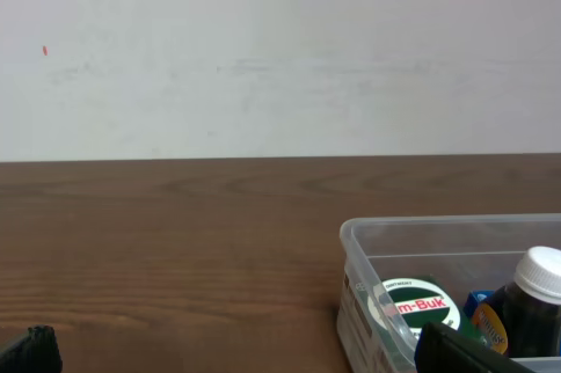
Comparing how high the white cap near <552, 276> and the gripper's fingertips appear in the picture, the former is higher.
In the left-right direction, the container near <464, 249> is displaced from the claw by 7.4 inches to the right.
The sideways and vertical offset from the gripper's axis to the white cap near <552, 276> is 7.1 inches to the right and 2.0 inches down.
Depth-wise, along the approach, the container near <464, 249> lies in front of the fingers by 7.2 inches.
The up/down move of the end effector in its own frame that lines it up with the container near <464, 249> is 3.4 inches down.
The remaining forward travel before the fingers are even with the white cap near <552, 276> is 3.9 inches.
